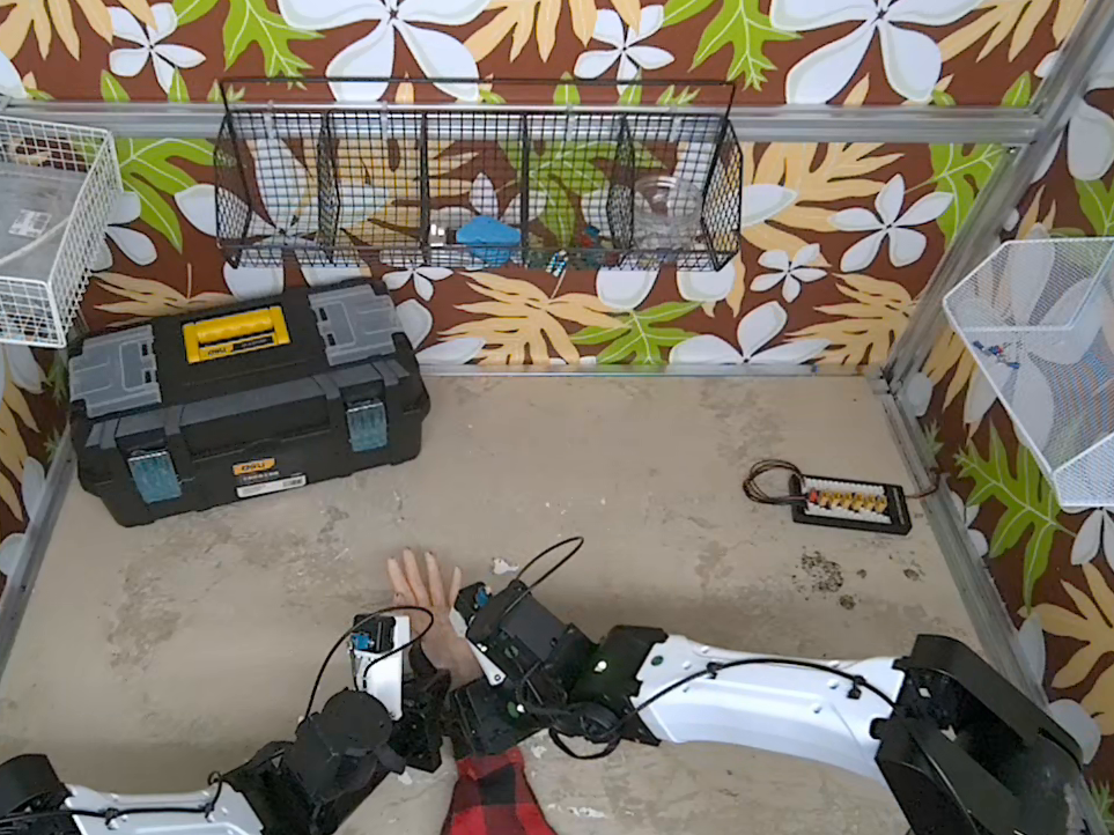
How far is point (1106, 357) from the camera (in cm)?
86.0
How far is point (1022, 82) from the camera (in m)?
0.94
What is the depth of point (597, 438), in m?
1.17
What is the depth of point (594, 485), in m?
1.11
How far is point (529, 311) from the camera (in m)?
1.19
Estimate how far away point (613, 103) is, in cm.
95.2
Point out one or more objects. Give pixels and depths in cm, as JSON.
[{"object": "blue item in black basket", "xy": [492, 242], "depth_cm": 95.8}, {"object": "black power strip with cable", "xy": [851, 504], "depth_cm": 107.0}, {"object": "black wire basket", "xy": [389, 175], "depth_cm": 99.5}]
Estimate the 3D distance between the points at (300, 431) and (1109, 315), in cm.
86.3
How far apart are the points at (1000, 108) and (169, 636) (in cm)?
111.8
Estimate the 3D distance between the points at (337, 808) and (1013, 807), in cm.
46.8
